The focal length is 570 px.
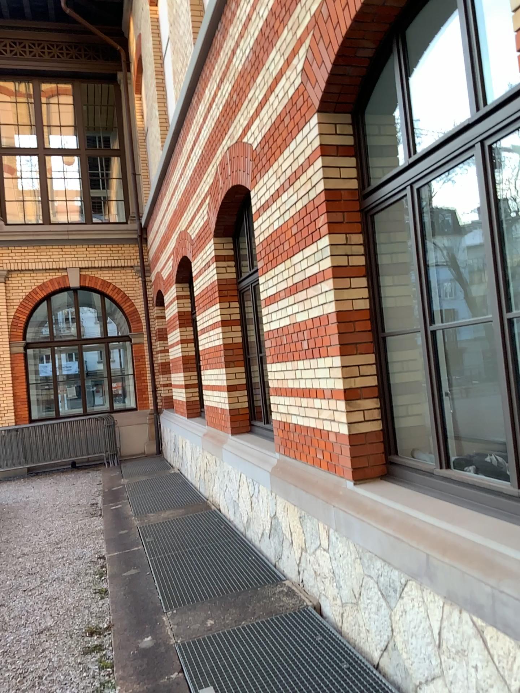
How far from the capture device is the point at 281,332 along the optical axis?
4.56 m

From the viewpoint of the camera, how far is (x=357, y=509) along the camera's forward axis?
11.0ft

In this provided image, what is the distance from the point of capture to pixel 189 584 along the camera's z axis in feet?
14.8

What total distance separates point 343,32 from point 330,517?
9.54 feet

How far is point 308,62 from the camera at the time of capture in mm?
3705

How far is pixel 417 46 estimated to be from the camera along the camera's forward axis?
3.02 metres

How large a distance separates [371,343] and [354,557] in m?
1.30

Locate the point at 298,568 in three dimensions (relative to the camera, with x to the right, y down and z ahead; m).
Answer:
(0.29, 1.72, 4.30)

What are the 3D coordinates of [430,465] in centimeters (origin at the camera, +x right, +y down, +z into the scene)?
(95, 70, 318)

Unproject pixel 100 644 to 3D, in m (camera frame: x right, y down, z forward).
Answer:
(-1.04, 2.01, 3.77)

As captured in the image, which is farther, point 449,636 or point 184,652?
point 184,652

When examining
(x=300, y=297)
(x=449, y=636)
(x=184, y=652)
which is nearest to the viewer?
(x=449, y=636)

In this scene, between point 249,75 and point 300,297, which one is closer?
point 300,297

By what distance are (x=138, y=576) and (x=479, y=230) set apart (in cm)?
392

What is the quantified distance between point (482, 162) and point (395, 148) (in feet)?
3.54

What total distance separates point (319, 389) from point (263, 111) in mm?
2272

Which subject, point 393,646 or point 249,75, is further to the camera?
point 249,75

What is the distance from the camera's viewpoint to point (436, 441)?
3.11m

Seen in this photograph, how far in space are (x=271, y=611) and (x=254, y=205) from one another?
3.18 meters

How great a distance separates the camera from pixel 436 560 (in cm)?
254

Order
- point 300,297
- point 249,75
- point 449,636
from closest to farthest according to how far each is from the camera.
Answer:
1. point 449,636
2. point 300,297
3. point 249,75

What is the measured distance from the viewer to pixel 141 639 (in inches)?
147

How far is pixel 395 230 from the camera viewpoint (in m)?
3.74
